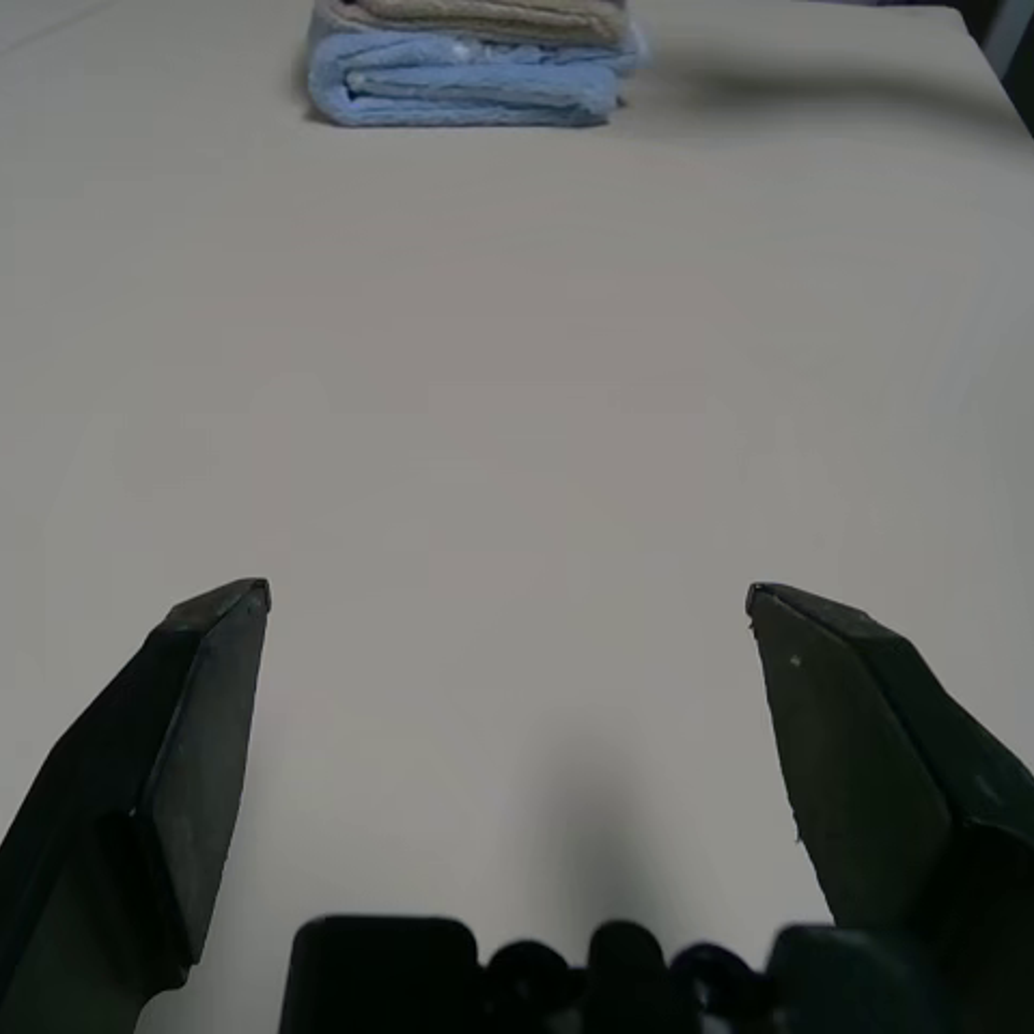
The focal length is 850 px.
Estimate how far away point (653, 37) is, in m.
0.581
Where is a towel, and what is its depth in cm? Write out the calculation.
Pixel: (369, 76)
Opposite edges: (308, 69), (616, 81)
Apparent size = √((616 − 308)² + (81 − 69)²) = 308 px
True size ≈ 16.7 cm
Distance = focal length × true size / apparent size = 850 × 16.7 / 308 = 46.1 cm
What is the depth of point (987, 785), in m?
0.076
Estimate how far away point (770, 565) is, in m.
0.217
